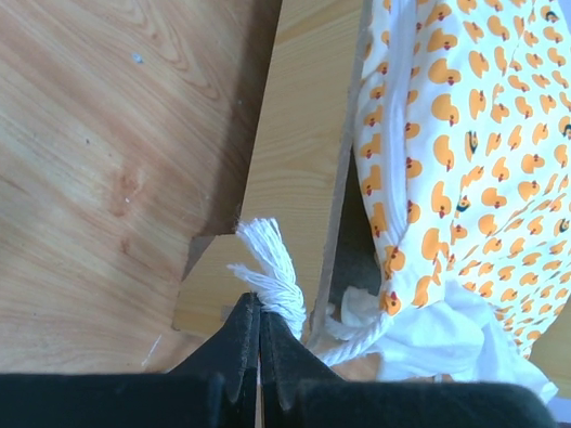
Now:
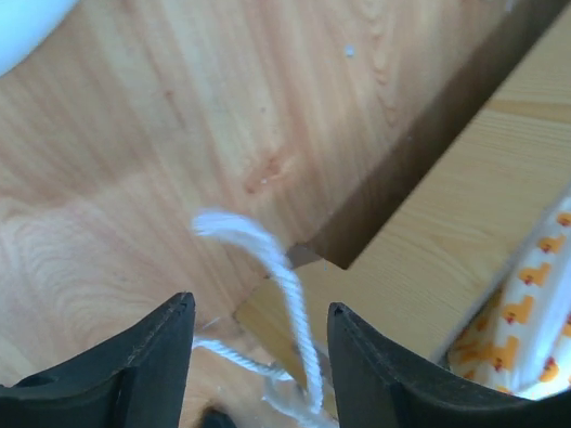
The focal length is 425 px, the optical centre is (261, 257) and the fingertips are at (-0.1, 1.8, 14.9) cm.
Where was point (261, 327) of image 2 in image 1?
[201, 323]
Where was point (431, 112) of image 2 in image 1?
[245, 70]
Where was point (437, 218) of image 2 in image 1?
[280, 148]
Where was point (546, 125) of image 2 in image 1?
[321, 30]
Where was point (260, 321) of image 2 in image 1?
[198, 318]
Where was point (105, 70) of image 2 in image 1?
out of view
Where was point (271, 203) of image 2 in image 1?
[145, 215]
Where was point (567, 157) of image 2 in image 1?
[346, 44]
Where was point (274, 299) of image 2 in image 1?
[200, 293]
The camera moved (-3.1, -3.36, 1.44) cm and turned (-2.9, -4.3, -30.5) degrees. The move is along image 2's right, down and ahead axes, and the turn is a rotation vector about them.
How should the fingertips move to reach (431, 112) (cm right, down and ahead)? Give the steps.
In image 1: (245, 70)
Lens distortion: small
With the camera's turn undone = (245, 70) rotated by (2.9, 4.3, 30.5) degrees = (381, 70)
Shift in x = 381 − 431 = -50 px
Pixels from centre = 381 − 261 = 120 px
Depth = (focal length × move right − pixels from centre × move ahead) / shift = (425 × (-3.1) − 120 × 1.44) / (-50) = (-1317.5 − 172.8) / (-50) = -1490.3 / (-50) = 29.8 cm
Right of the camera ≈ 12.1 cm
Down from the camera ≈ -10.3 cm
Offset = (right, down, depth) − fingertips = (12.1, -10.3, 29.8) − (-0.1, 1.8, 14.9) = (12.2, -12.1, 14.9) cm
Between the fingers? no
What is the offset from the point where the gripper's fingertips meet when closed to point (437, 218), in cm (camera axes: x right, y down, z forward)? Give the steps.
In image 1: (280, 148)
Lens distortion: small
With the camera's turn undone = (280, 148) rotated by (2.9, 4.3, 30.5) degrees = (371, 158)
Shift in x = 371 − 437 = -66 px
Pixels from centre = 371 − 261 = 110 px
Depth = (focal length × move right − pixels from centre × move ahead) / shift = (425 × (-3.1) − 110 × 1.44) / (-66) = (-1317.5 − 158.4) / (-66) = -1475.9 / (-66) = 22.4 cm
Right of the camera = (x − centre x) × depth / focal length = (437 − 261) × 22.4 / 425 = 9.3 cm
Down from the camera = (y − centre y) × depth / focal length = (218 − 257) × 22.4 / 425 = -2.1 cm
Offset = (right, down, depth) − fingertips = (9.3, -2.1, 22.4) − (-0.1, 1.8, 14.9) = (9.4, -3.9, 7.5) cm
Between the fingers? no
